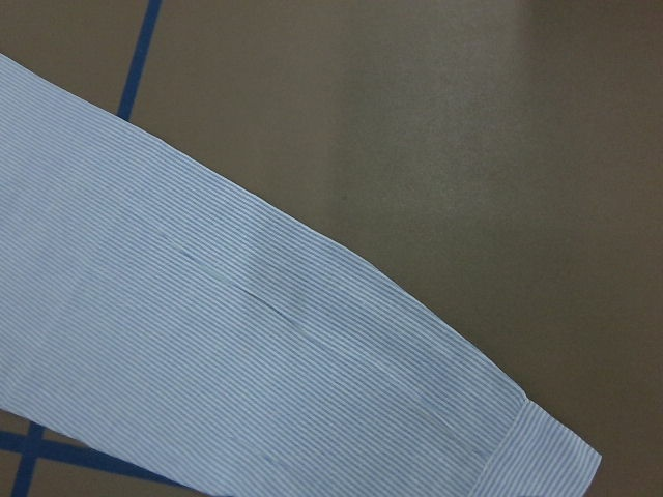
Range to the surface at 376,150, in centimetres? 28.9 cm.
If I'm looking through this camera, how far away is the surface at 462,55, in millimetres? 296 mm.
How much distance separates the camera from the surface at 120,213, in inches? 11.8 in.
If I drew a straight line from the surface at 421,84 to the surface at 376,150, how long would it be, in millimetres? 51 mm.
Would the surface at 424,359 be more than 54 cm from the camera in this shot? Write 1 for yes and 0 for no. 0
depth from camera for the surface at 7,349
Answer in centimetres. 28.8 cm.
